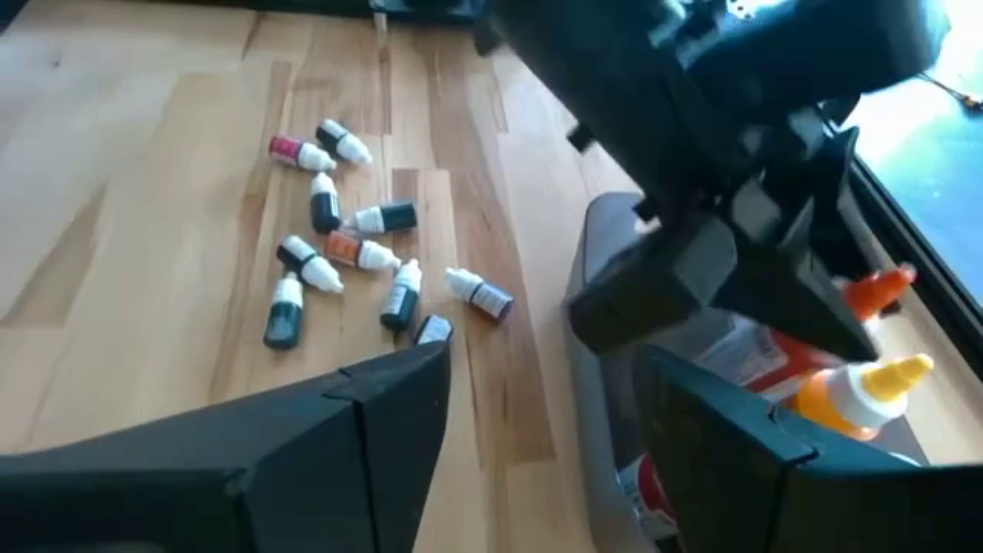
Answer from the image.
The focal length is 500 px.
### Does moving the white cap at (463, 278) leftward, as the camera sees it, eat into the gap between it and the orange-capped food coloring bottle at (851, 398)?
no

### Suppose someone insists the orange-capped food coloring bottle at (851, 398) is not farther from the camera than the white cap at (463, 278). Are they wrong or right?
right

### Suppose the white cap at (463, 278) leans over sideways onto the orange-capped food coloring bottle at (851, 398). Which side of the white cap at (463, 278) should be propped, right or left, camera's view?
right

